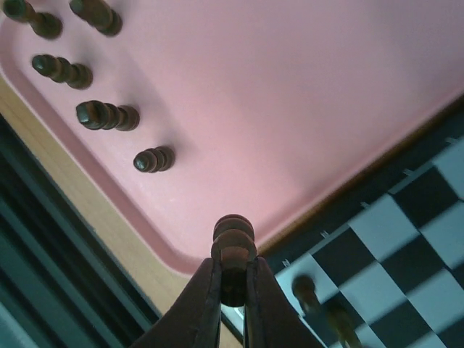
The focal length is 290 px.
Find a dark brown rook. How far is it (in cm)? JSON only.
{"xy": [152, 159], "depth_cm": 16.2}
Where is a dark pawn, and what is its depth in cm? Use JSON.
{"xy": [96, 12], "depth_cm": 16.0}
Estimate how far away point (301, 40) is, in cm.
18.3
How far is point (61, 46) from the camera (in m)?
0.190
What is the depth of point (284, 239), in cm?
19.5
